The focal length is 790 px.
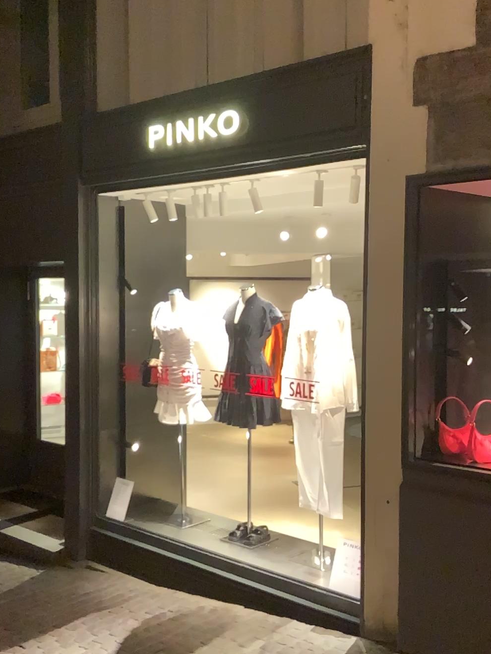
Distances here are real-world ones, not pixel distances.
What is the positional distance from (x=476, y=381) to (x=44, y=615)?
9.47 feet

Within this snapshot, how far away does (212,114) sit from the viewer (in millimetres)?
4834

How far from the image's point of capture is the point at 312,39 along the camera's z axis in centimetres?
435

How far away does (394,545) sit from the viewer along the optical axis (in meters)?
4.03

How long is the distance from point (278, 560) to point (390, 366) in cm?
167

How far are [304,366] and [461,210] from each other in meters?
1.26

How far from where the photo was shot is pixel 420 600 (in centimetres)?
391

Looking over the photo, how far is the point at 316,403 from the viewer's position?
447 centimetres

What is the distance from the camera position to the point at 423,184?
3.91m

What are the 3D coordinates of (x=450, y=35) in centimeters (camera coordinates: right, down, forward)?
(96, -137, 374)

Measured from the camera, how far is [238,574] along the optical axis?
4946mm

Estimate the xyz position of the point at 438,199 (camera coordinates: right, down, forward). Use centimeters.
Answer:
(102, -68, 421)

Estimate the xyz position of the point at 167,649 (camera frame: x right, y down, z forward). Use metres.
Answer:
(-0.41, 1.69, 4.16)

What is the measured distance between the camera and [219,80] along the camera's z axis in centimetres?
482

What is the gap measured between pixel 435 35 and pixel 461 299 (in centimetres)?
137

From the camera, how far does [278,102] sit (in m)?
4.51
